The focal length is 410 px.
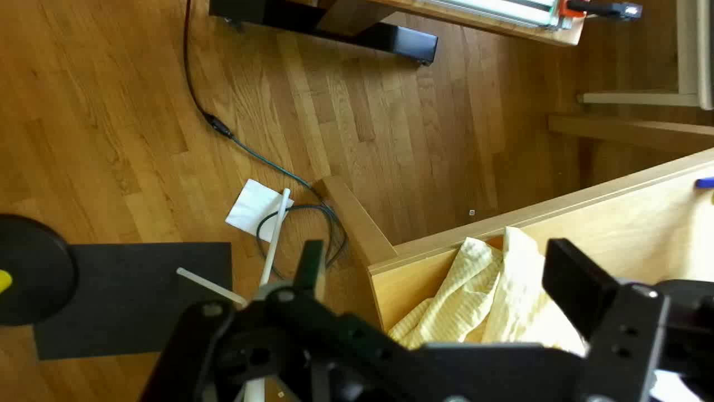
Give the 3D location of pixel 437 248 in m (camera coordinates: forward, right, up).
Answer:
(0.659, 0.125, -0.073)

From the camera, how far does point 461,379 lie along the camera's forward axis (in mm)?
75

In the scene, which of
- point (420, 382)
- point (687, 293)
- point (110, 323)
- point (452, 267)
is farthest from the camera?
point (110, 323)

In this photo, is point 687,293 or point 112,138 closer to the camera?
point 687,293

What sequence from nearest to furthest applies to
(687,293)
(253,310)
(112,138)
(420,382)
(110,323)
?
(420,382) → (253,310) → (687,293) → (112,138) → (110,323)

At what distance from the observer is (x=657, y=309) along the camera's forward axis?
107mm

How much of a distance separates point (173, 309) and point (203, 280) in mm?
219

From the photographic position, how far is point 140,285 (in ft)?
4.311

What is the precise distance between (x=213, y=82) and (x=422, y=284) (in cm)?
88.4

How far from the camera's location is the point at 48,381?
4.429 ft

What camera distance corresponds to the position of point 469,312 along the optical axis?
59.7 centimetres

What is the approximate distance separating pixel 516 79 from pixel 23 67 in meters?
1.445

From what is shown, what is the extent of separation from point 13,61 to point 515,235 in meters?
1.305

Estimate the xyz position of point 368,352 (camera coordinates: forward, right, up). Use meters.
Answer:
(0.085, 0.002, -0.031)

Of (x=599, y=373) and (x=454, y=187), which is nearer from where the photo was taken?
(x=599, y=373)

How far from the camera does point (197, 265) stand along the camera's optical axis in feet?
4.356

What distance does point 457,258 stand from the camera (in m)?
0.647

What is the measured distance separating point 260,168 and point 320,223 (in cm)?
26.4

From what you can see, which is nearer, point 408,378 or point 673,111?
point 408,378

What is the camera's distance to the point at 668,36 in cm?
142.3

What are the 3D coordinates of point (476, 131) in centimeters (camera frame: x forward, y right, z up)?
(139.7, 40.0, 24.6)

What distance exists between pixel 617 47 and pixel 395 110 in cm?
80.8

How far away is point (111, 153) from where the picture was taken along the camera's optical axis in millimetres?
1186
